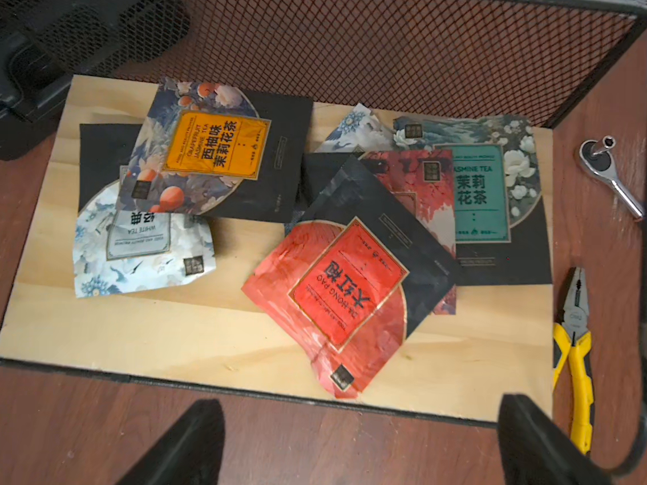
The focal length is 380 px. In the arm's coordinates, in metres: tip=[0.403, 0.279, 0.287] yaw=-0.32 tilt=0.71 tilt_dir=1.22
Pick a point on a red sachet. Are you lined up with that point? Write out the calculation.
Red sachet: at (338, 293)
Where the gripper would land, going straight down: (364, 365)
Error right in the picture ≈ -0.014 m
Error up in the picture ≈ 0.033 m
Picture right, in the arm's axes = (cos(yaw), sin(yaw)) = (cos(-0.32), sin(-0.32)) = (0.949, -0.315)
Picture up, in the arm's axes = (-sin(yaw), cos(yaw)) = (0.315, 0.949)
Move = error right · picture right + error up · picture up = -0.014 · (0.949, -0.315) + 0.033 · (0.315, 0.949) = (-0.003, 0.036) m
Target = tip + move = (0.403, 0.279) + (-0.003, 0.036) = (0.400, 0.315) m
Length of the move = √((-0.003)² + 0.036²) = 0.036 m
Lined up (within 0.02 m)? 0.036 ≥ 0.02, so no
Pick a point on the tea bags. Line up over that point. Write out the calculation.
Tea bags: at (214, 150)
Where the gripper would land, going straight down: (364, 365)
Error right in the picture ≈ -0.085 m
Error up in the picture ≈ 0.106 m
Picture right, in the arm's axes = (cos(yaw), sin(yaw)) = (cos(-0.32), sin(-0.32)) = (0.949, -0.315)
Picture up, in the arm's axes = (-sin(yaw), cos(yaw)) = (0.315, 0.949)
Move = error right · picture right + error up · picture up = -0.085 · (0.949, -0.315) + 0.106 · (0.315, 0.949) = (-0.047, 0.127) m
Target = tip + move = (0.403, 0.279) + (-0.047, 0.127) = (0.356, 0.406) m
Length of the move = √((-0.047)² + 0.127²) = 0.135 m
Lined up before the move (within 0.02 m)? 0.135 ≥ 0.02, so no
